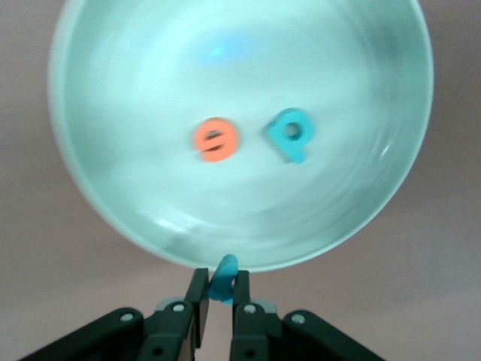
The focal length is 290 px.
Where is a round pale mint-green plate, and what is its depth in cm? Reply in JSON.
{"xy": [143, 69], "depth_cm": 15.8}
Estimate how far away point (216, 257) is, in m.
0.206
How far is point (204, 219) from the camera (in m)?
0.206
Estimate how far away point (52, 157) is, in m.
0.185
